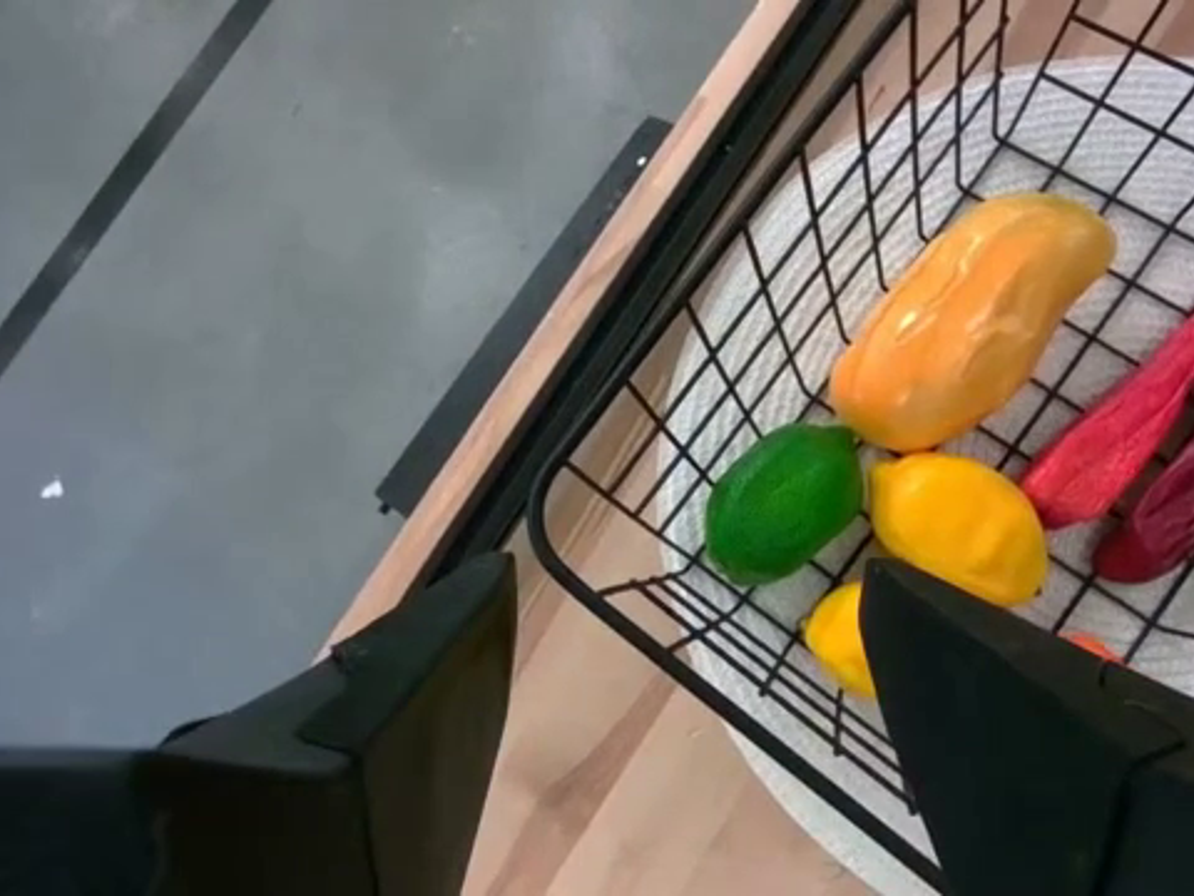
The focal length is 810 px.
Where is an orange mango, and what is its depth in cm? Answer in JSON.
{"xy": [973, 319], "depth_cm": 28.4}
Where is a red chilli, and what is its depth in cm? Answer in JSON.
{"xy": [1162, 401], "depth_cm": 29.6}
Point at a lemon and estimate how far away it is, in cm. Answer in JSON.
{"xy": [956, 526], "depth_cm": 28.2}
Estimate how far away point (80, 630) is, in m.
1.346
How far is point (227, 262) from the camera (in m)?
1.446
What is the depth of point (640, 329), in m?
0.354
